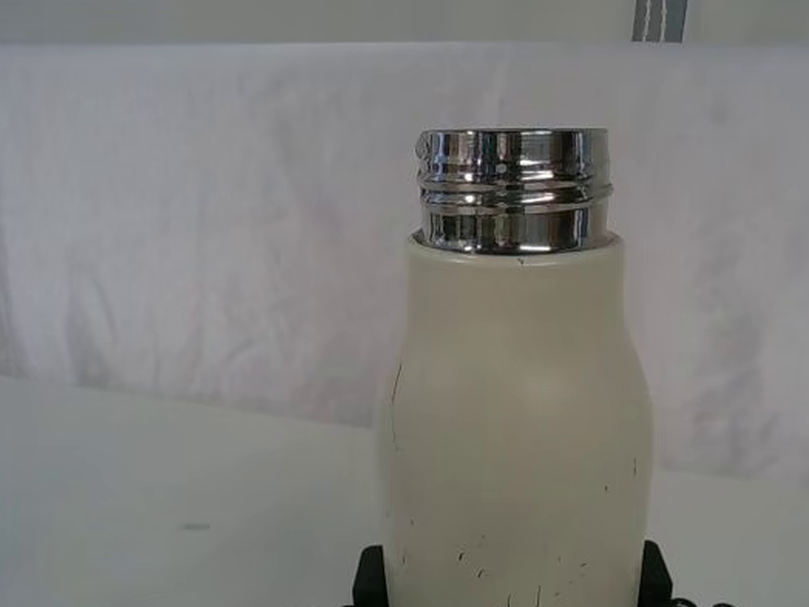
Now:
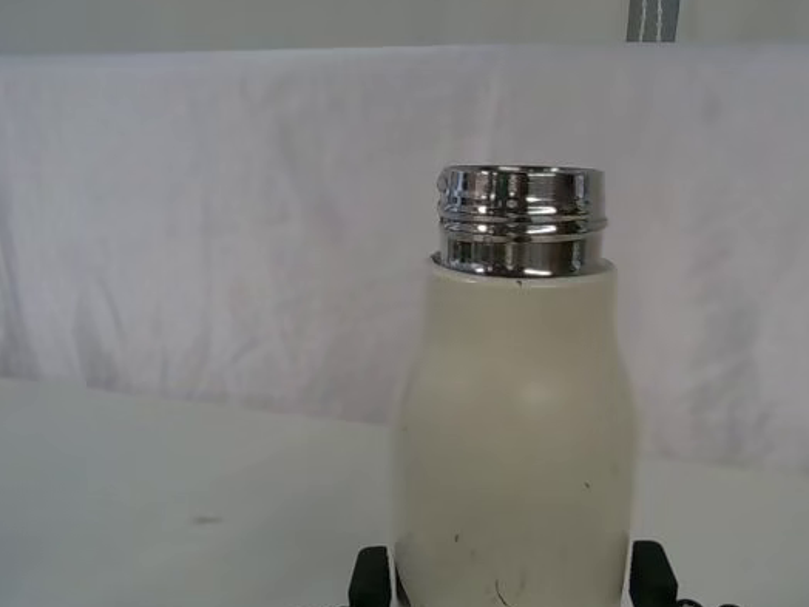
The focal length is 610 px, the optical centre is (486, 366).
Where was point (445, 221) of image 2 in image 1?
[426, 193]
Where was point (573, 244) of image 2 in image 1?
[574, 215]
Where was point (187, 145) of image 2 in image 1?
[184, 141]
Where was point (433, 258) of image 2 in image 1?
[414, 237]
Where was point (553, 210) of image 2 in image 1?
[550, 175]
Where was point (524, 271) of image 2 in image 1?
[519, 247]
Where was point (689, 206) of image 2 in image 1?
[694, 209]
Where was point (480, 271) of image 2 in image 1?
[469, 249]
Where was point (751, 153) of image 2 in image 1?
[758, 156]
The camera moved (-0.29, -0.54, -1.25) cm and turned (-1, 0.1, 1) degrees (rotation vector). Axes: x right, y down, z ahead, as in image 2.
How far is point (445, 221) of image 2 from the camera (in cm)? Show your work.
Same point in image 1: (426, 193)
Lens distortion: small
Without the rotation = (426, 193) rotated by (1, -0.1, -1) degrees = (421, 182)
Disparity in y = 182 - 221 = -39 px
Pixels from centre = 182 - 366 = -184 px
Depth = (focal length × move down - pixels from centre × move ahead) / disparity = (610 × (-0.54) - (-184) × (-1.25)) / (-39) = (-329.4 - 230) / (-39) = -559.4 / (-39) = 14.3 cm
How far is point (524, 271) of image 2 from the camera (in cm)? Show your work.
Same point in image 1: (519, 247)
Lens distortion: small
Without the rotation = (519, 247) rotated by (1, -0.1, -1) degrees = (516, 235)
Disparity in y = 235 - 271 = -36 px
Pixels from centre = 235 - 366 = -131 px
Depth = (focal length × move down - pixels from centre × move ahead) / disparity = (610 × (-0.54) - (-131) × (-1.25)) / (-36) = (-329.4 - 163.75) / (-36) = -493.15 / (-36) = 13.7 cm
